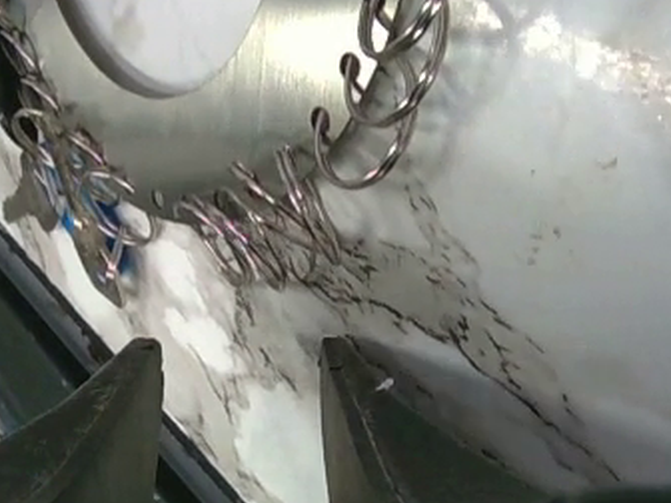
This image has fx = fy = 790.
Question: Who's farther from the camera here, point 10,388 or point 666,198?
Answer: point 10,388

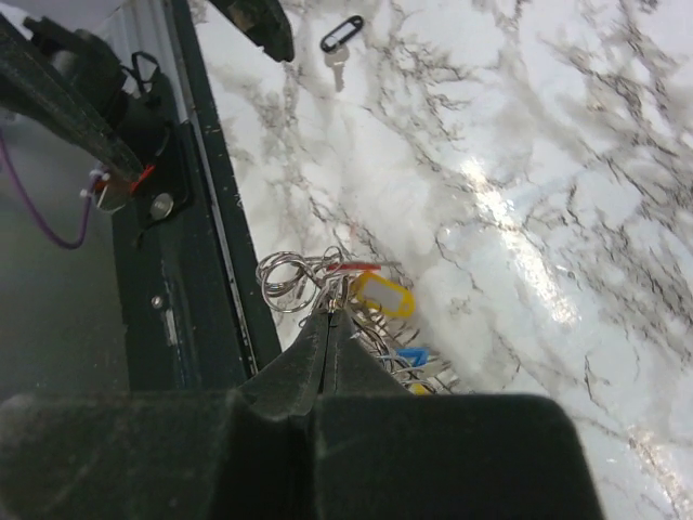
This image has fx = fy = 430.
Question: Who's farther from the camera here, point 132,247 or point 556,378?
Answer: point 132,247

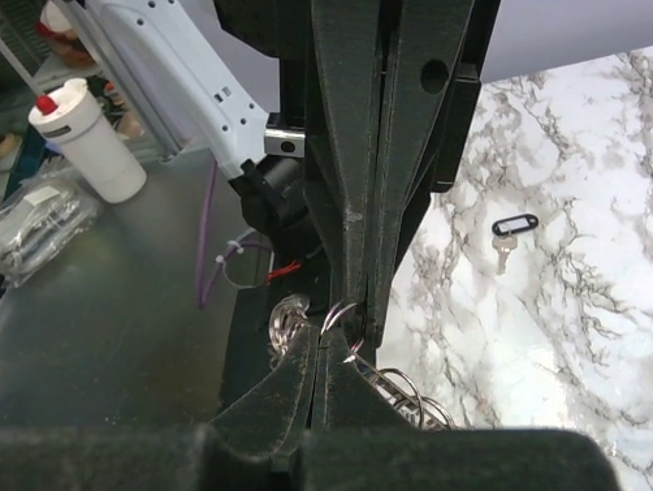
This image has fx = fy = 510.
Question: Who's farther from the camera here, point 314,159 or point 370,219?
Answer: point 314,159

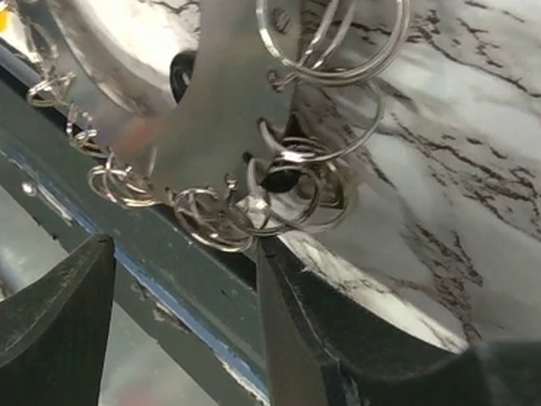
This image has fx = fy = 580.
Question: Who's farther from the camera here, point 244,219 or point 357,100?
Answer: point 244,219

